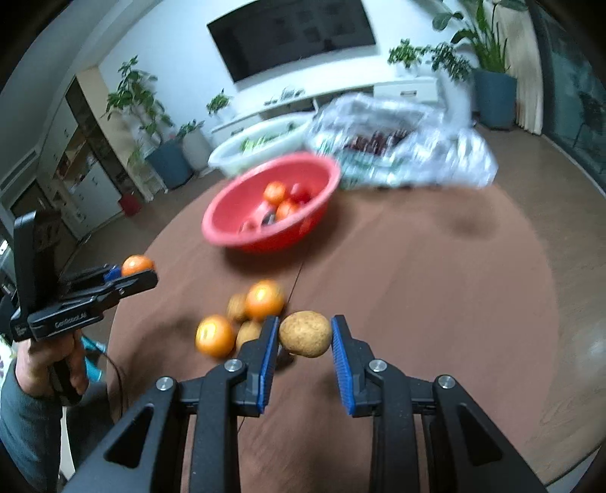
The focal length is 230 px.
Operator: What is the depth value of the brown fruit @ (305, 334)?
A) 5.7 cm B) 10.6 cm
Robot: B
Operator: Next, the distance between the brown fruit @ (305, 334) and the surface at (174, 239).
A) 22.7 cm B) 41.3 cm
Robot: B
Operator: Work out how far the surface at (175, 195) is from the camera's viewpoint.
A) 214.5 cm B) 386.4 cm
Robot: A
